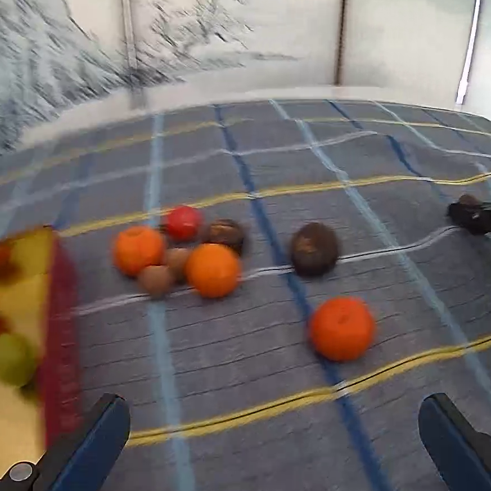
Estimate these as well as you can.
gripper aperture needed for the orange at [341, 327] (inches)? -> 1.6 in
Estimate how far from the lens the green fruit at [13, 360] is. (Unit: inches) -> 6.9 in
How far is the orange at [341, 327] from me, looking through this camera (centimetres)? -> 20.3 cm
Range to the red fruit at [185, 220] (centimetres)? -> 27.8 cm
